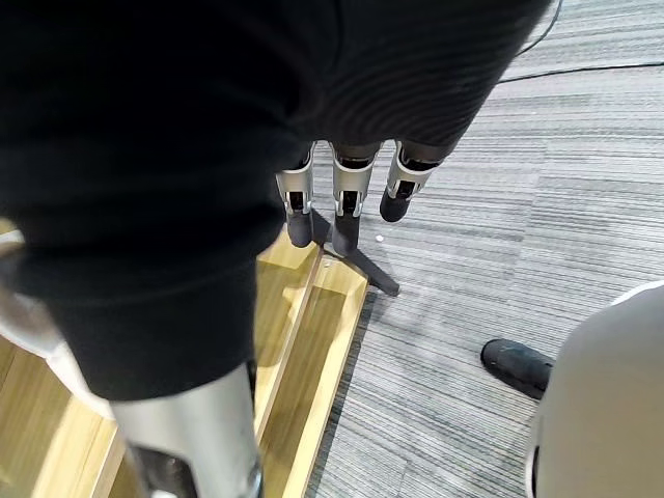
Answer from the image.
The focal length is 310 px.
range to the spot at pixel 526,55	628 millimeters.
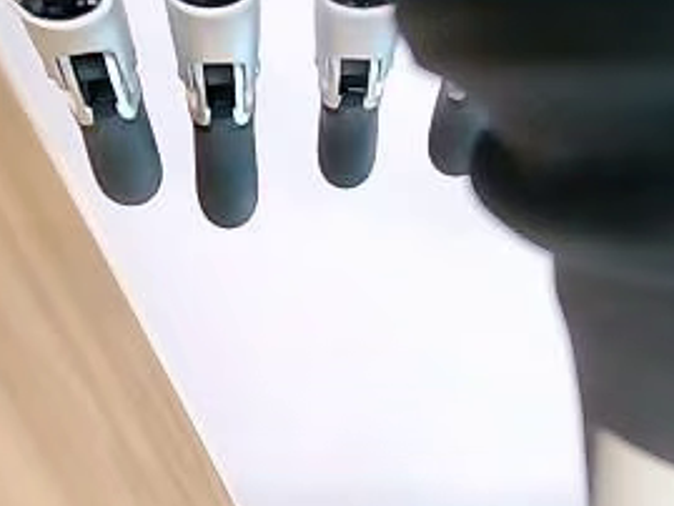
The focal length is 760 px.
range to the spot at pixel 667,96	51 millimeters.
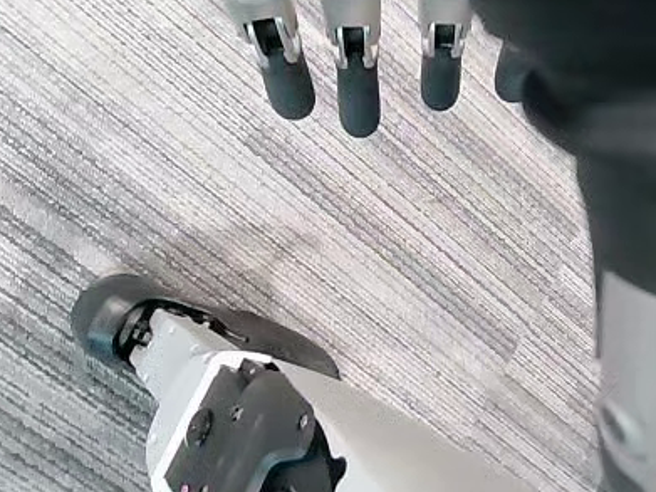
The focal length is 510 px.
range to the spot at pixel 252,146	467 millimeters.
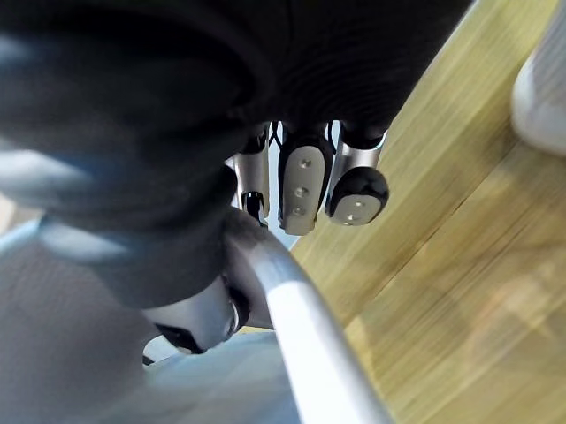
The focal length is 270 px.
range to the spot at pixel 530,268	121 millimeters.
